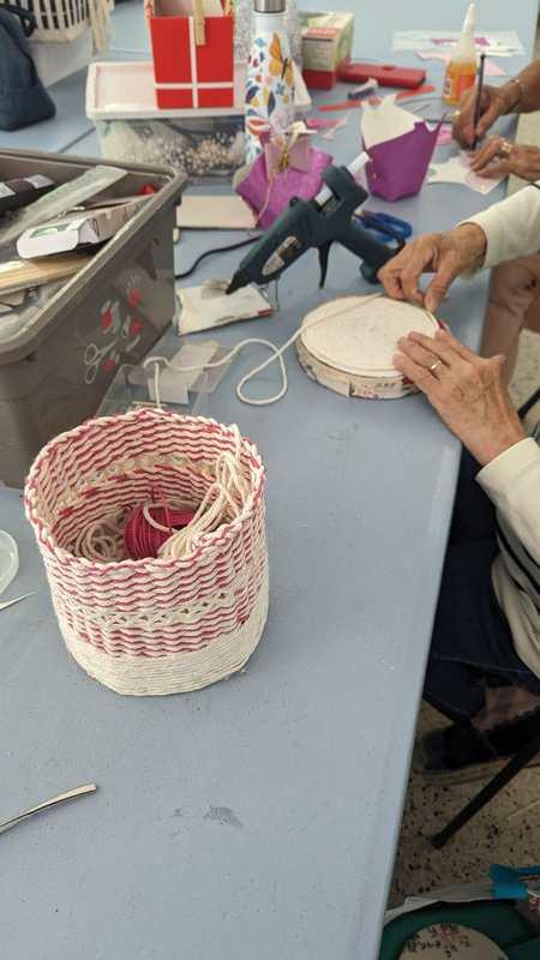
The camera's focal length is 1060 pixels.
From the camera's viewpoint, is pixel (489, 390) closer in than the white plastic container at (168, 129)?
Yes

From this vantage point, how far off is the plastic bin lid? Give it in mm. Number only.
1417

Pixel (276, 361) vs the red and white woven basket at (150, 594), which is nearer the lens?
red and white woven basket at (150, 594)

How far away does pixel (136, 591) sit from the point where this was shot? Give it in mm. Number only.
755

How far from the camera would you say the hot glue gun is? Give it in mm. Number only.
1174

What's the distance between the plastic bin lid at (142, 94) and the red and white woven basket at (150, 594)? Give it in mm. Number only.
895

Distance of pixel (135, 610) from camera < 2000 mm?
Yes

